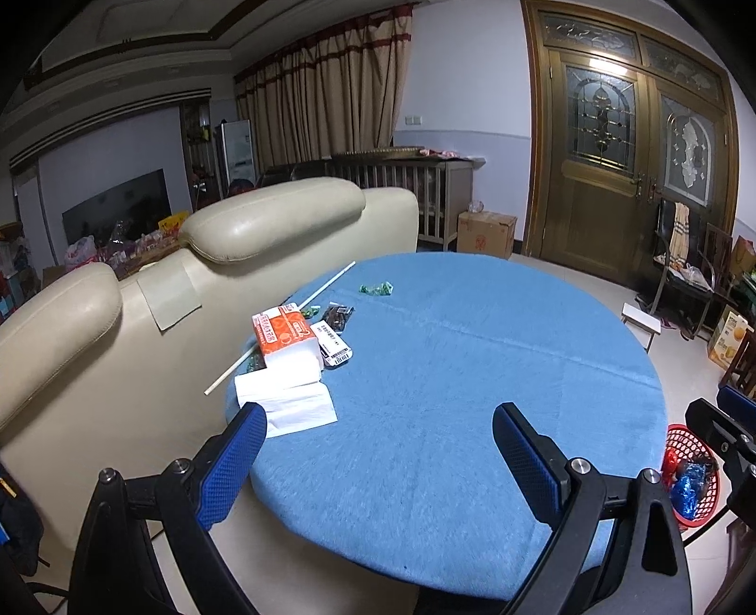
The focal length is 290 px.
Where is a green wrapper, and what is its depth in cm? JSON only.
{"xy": [376, 288], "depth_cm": 68.9}
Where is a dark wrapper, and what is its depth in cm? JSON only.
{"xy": [338, 316], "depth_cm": 59.0}
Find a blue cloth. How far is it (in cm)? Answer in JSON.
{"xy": [449, 379], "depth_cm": 44.3}
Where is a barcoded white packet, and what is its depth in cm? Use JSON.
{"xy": [336, 348], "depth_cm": 49.0}
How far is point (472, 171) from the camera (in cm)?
231.8
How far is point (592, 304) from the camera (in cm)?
61.6
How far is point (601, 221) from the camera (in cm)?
190.0
